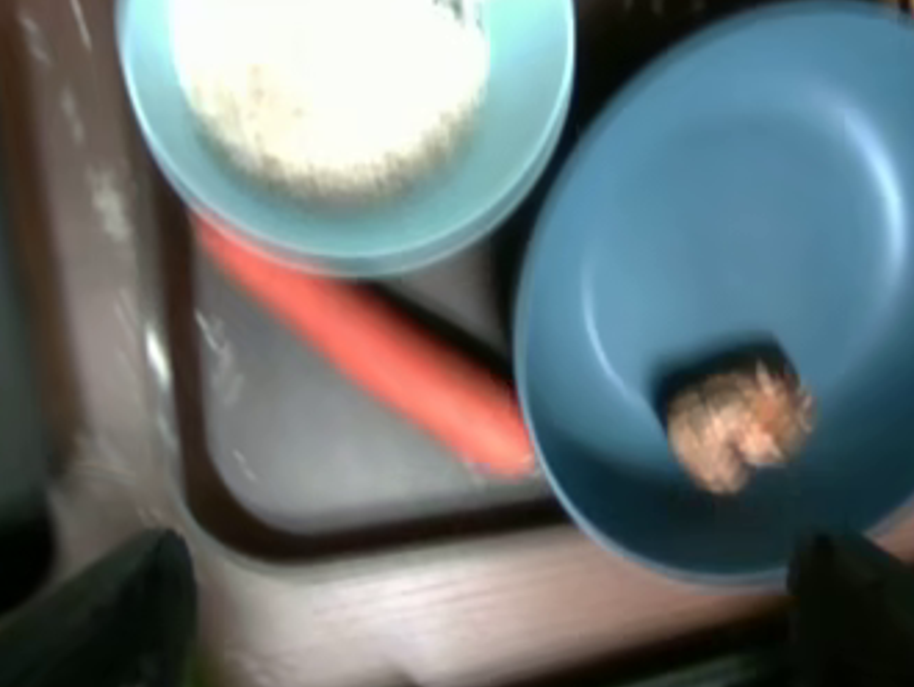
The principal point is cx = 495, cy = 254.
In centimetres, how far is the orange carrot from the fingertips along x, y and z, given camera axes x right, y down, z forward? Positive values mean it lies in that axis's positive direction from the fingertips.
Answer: [-2.2, 1.1, 20.8]
